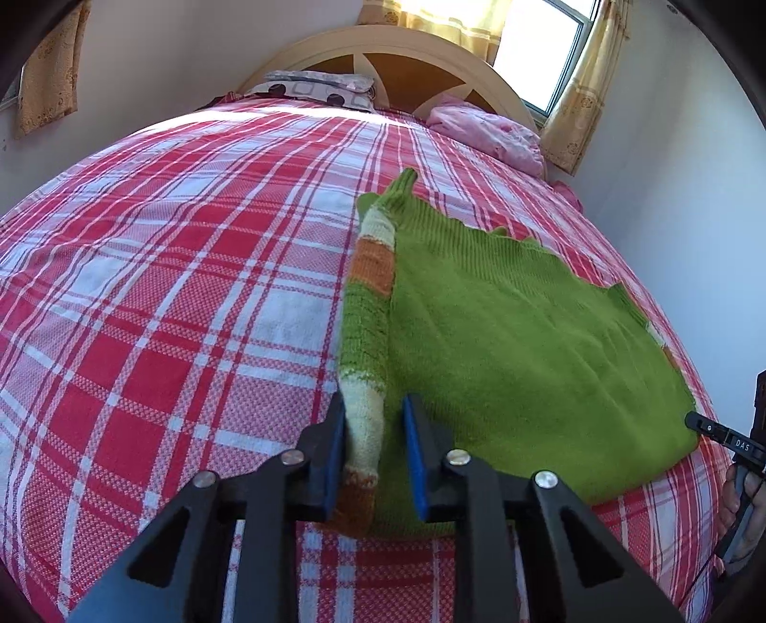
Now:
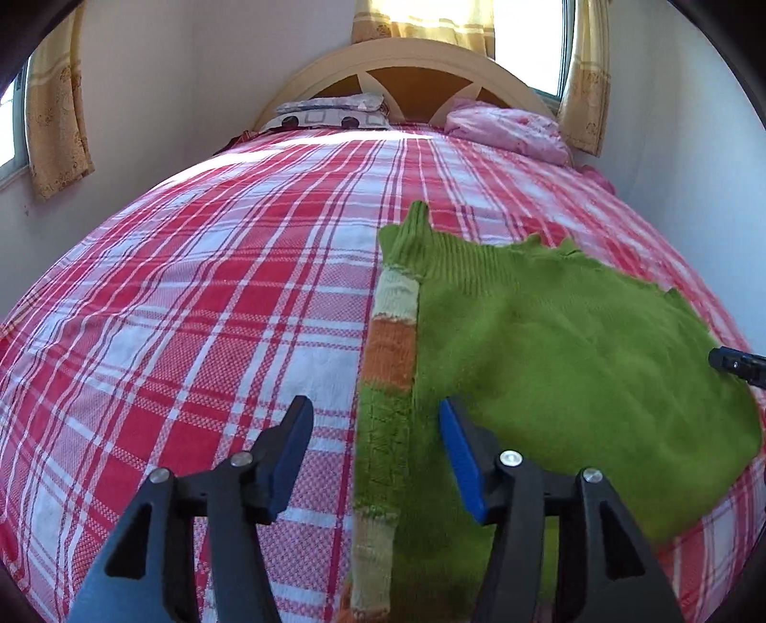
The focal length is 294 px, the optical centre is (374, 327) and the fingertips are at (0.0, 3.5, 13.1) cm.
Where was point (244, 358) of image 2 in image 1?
[220, 294]
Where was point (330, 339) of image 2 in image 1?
[304, 285]
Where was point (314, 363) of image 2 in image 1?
[288, 305]
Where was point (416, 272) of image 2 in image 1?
[397, 222]
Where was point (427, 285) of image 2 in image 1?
[403, 238]
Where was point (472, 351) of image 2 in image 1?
[441, 311]
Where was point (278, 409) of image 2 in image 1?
[251, 343]
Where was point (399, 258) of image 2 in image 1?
[384, 206]
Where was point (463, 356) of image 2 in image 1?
[432, 312]
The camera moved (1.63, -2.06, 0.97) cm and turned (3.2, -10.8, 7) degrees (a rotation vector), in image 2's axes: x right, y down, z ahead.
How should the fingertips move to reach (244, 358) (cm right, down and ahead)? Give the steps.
Match in image 1: (220, 294)
Lens distortion: too large to triangulate
Estimated depth ~ 17.1 cm
Right of the camera ~ -8.1 cm
Down from the camera ~ 1.9 cm
Offset = (right, down, depth) - fingertips = (-8.1, 1.9, 17.1) - (0.0, 3.5, 13.1) = (-8.1, -1.6, 4.0) cm
Between the fingers? no
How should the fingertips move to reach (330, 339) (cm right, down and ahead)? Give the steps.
Match in image 1: (304, 285)
Lens distortion: small
Without the rotation = (304, 285) rotated by (-3.2, 10.8, -7) degrees = (357, 308)
Disparity in y = 308 - 339 = -31 px
Pixels from centre = 308 - 327 = -19 px
Depth = (focal length * move down - pixels from centre * move ahead) / disparity = (294 * (-2.06) - (-19) * 0.97) / (-31) = (-605.64 - (-18.43)) / (-31) = -587.21 / (-31) = 18.9 cm
Right of the camera = (x - centre x) * depth / focal length = (330 - 374) * 18.9 / 294 = -2.8 cm
Down from the camera = (y - centre y) * depth / focal length = (339 - 327) * 18.9 / 294 = 0.8 cm
Offset = (right, down, depth) - fingertips = (-2.8, 0.8, 18.9) - (0.0, 3.5, 13.1) = (-2.8, -2.7, 5.8) cm
Between the fingers? no
